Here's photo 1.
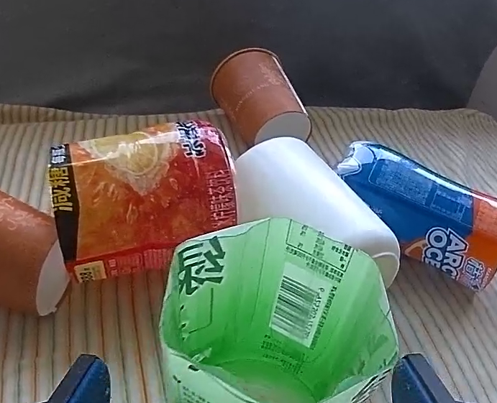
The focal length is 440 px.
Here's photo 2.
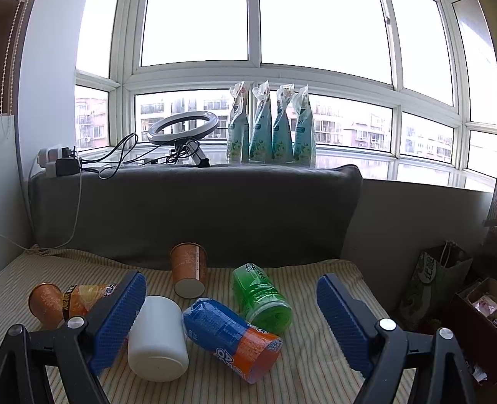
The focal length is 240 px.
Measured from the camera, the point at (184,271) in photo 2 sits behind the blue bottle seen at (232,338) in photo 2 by 0.14 m.
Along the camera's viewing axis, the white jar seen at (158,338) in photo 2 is 0.21 m out.
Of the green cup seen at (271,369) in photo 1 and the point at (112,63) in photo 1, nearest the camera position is the green cup seen at (271,369) in photo 1.
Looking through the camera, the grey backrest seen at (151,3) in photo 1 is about 0.39 m away.
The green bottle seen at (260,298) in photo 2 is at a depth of 0.29 m.
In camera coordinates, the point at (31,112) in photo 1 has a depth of 0.39 m.
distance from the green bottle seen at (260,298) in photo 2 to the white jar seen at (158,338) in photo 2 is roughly 0.14 m
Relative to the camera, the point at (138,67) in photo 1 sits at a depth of 0.42 m.
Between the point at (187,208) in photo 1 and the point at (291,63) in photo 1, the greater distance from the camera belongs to the point at (291,63) in photo 1.
